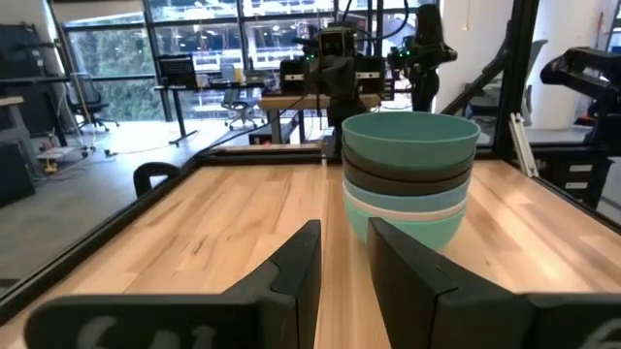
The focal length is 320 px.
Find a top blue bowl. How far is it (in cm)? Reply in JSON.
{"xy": [389, 145], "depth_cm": 30.2}
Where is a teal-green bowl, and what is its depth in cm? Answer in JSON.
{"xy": [432, 233], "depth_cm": 33.1}
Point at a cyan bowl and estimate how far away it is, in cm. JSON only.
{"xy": [439, 202], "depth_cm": 31.8}
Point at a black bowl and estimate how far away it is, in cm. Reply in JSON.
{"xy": [380, 170], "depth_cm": 31.9}
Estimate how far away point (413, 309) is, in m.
0.067
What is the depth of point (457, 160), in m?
0.307
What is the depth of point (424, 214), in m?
0.321
